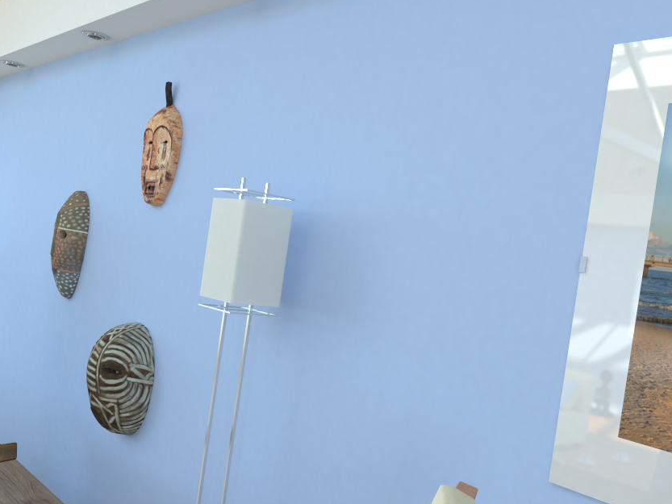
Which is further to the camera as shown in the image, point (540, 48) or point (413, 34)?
point (413, 34)

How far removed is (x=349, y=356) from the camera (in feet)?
6.62

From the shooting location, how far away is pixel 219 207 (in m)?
2.15

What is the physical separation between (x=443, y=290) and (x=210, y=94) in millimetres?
1390

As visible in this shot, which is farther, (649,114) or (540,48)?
(540,48)

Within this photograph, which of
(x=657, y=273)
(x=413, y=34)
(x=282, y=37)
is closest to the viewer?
(x=657, y=273)

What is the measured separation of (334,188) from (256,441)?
0.85 m

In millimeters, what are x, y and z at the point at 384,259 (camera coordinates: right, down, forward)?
(133, 20, 1961)

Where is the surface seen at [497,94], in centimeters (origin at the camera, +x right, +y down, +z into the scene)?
(39, -38, 174)

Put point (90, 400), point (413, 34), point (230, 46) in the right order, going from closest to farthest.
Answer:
point (413, 34)
point (230, 46)
point (90, 400)

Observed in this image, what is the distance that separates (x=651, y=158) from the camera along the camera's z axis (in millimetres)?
1435

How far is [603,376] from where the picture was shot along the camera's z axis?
1452 millimetres

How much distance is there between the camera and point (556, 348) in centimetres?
155

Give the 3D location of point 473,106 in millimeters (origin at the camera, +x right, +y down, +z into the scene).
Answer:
(343, -363, 1794)

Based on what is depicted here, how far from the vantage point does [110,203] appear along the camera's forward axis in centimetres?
330

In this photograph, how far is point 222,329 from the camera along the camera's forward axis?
2.13m

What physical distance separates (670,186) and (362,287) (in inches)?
34.3

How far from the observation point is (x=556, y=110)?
1.62 metres

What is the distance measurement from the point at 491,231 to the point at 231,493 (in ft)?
4.25

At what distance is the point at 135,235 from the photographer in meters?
3.08

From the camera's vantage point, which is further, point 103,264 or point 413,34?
point 103,264

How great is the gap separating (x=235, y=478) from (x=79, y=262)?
1.59m

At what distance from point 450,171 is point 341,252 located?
44 centimetres
